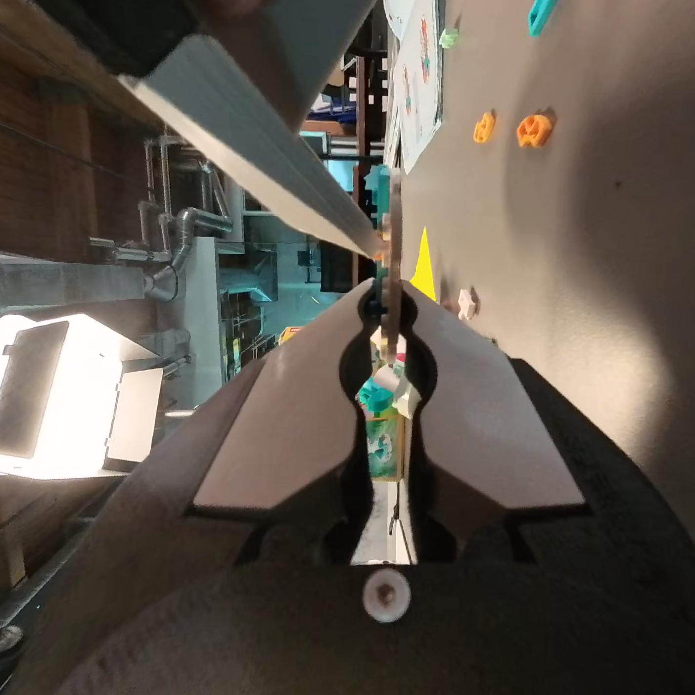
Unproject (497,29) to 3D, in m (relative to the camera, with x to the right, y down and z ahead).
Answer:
(0.066, -0.139, 0.157)

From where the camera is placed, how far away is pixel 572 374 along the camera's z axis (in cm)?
11.0

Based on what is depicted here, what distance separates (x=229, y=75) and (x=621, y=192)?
0.09 meters

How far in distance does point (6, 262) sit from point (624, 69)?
3.41 metres

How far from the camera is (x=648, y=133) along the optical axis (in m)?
0.08

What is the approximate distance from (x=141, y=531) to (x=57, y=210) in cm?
482.9

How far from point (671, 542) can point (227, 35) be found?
0.355 feet

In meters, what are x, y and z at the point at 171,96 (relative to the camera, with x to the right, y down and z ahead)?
(-0.027, -0.040, 0.064)

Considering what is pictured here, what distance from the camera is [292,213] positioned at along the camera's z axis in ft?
0.31

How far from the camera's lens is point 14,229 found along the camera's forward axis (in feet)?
11.60

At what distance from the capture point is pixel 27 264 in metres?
2.85

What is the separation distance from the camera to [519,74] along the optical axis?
0.14 metres

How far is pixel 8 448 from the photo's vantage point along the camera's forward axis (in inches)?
21.32

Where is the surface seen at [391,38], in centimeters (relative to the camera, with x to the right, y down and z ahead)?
(6.8, -44.8, 54.3)

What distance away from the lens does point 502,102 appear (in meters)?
0.15

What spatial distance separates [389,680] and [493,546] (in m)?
0.02

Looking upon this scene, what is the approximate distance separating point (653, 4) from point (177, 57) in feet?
0.31

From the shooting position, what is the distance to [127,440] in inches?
31.73
